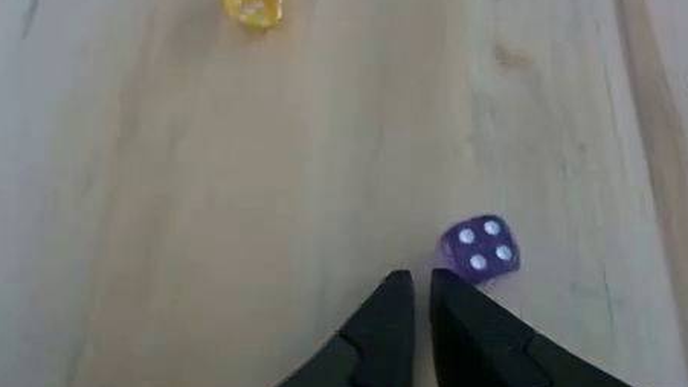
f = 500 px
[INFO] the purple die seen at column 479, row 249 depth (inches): 4.1
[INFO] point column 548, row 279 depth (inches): 4.3
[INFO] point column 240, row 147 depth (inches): 5.0
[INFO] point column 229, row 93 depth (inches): 5.2
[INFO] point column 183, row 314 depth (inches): 4.3
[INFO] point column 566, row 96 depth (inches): 5.1
